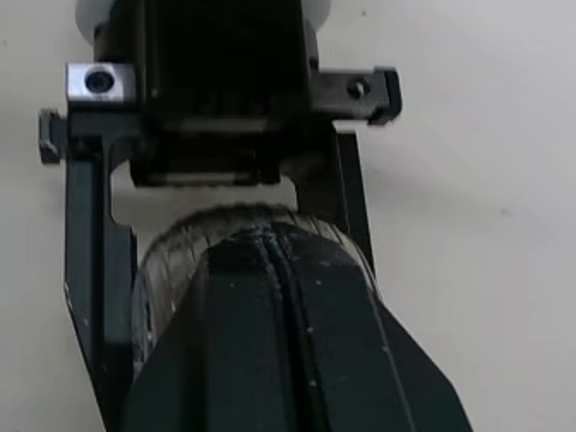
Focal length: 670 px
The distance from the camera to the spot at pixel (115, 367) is 13 centimetres.
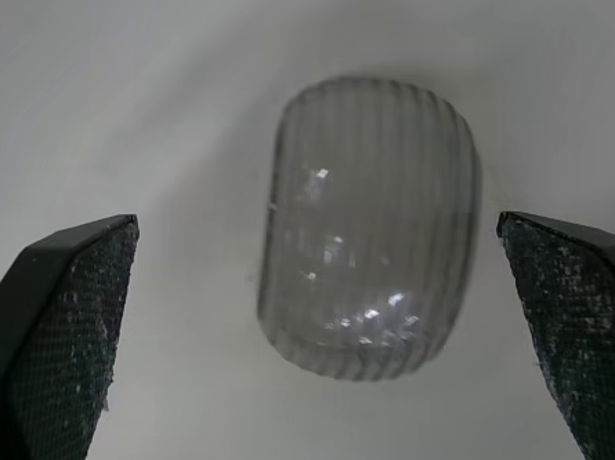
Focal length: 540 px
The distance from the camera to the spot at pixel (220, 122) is 12 centimetres.
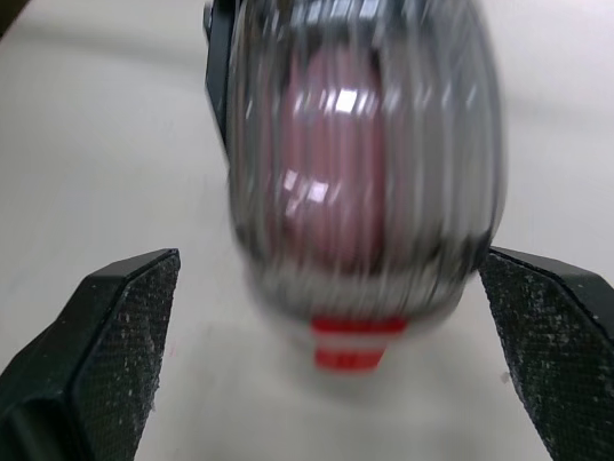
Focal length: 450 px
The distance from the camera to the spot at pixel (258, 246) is 9 centimetres.
